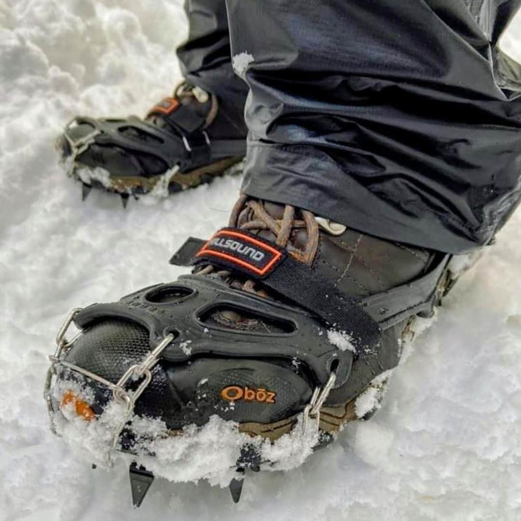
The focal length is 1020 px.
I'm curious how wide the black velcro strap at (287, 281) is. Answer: Around 0.8 inches
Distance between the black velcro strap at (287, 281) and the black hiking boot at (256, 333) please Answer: Around 1.6 inches
